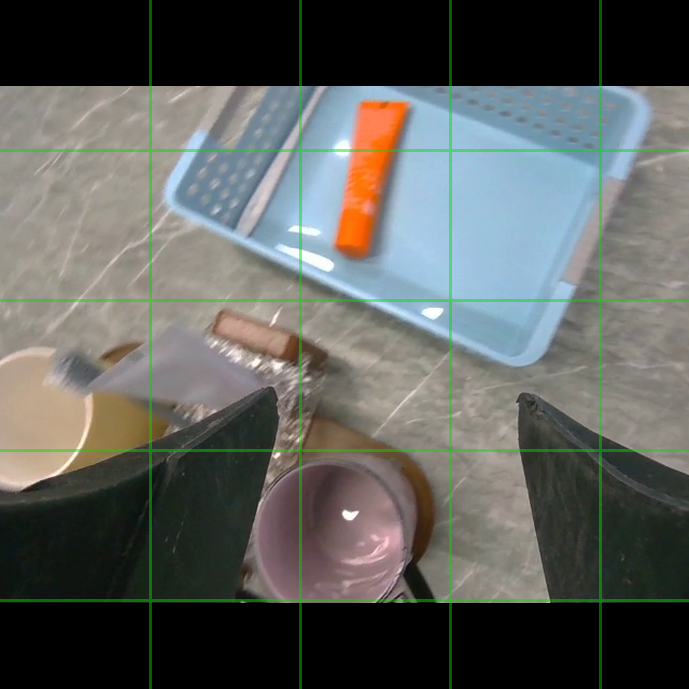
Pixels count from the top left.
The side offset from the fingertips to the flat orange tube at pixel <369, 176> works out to 3.1 cm left.
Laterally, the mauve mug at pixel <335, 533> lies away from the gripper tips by 4.9 cm left.
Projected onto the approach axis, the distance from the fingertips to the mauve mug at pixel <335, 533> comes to 2.8 cm.
